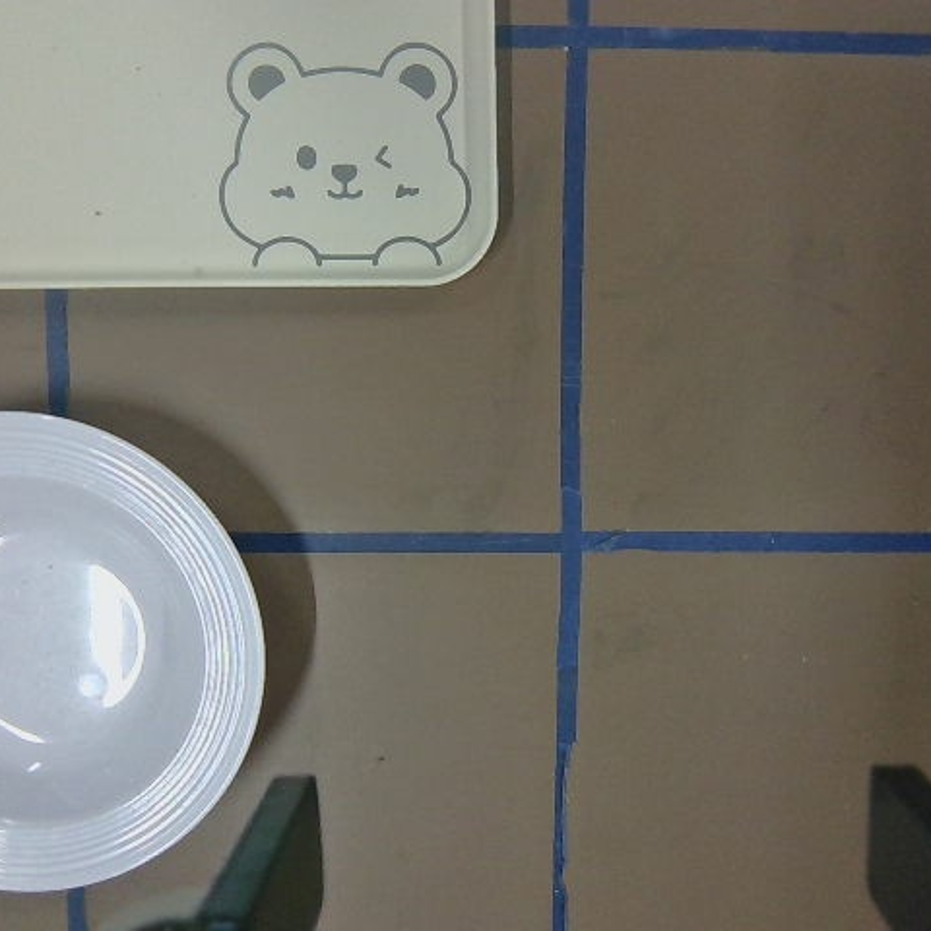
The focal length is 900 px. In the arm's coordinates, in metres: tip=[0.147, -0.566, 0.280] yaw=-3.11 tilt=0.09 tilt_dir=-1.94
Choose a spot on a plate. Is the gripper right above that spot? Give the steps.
Plate: at (55, 650)
Going straight down, the gripper lands at: (529, 566)
Error right in the picture ≈ -0.229 m
Error up in the picture ≈ -0.034 m
Picture right, in the arm's axes = (cos(yaw), sin(yaw)) = (cos(-3.11), sin(-3.11)) = (-1.000, -0.032)
Picture up, in the arm's axes = (-sin(yaw), cos(yaw)) = (0.032, -1.000)
Move = error right × picture right + error up × picture up = -0.229 × (-1.000, -0.032) + (-0.034) × (0.032, -1.000) = (0.228, 0.041) m
Target = tip + move = (0.147, -0.566) + (0.228, 0.041) = (0.375, -0.525) m
Distance to move = √(0.228² + 0.041²) = 0.232 m
Lined up (within 0.02 m)? 0.232 ≥ 0.02, so no
